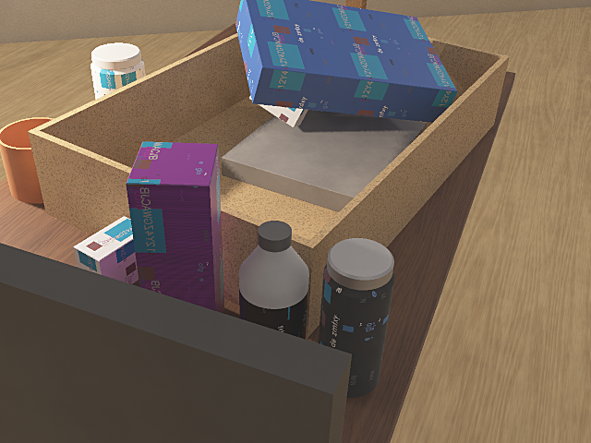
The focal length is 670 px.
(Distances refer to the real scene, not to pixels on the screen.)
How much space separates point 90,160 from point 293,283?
12.24 inches

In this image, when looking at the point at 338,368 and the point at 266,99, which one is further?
the point at 266,99

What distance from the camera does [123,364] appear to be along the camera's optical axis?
0.263 metres

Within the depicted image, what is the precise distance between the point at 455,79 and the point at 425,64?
169 millimetres

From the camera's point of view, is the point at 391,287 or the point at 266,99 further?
the point at 266,99

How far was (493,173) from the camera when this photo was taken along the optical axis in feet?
7.154

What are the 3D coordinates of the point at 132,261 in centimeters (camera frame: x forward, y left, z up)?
(75.0, 18.3, -4.5)

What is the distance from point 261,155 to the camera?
0.947m

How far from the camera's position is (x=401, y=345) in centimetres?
70.1

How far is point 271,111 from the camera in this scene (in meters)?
1.008

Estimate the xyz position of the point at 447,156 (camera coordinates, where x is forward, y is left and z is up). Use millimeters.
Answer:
(938, -213, 91)

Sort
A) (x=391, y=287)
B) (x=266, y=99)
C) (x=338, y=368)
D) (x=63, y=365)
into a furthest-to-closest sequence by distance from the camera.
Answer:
1. (x=266, y=99)
2. (x=391, y=287)
3. (x=63, y=365)
4. (x=338, y=368)

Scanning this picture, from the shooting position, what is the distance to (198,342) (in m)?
0.242

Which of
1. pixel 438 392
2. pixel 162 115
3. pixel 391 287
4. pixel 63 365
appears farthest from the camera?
pixel 438 392

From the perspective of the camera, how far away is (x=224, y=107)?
112.3 centimetres

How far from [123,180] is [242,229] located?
16.4 centimetres

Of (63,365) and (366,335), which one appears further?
(366,335)

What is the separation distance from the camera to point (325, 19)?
977 millimetres

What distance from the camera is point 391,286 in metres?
0.575

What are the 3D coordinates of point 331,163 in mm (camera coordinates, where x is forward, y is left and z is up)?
(934, -50, 81)

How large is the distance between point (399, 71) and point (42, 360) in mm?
743

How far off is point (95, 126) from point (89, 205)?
130 millimetres

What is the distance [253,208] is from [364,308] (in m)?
0.357
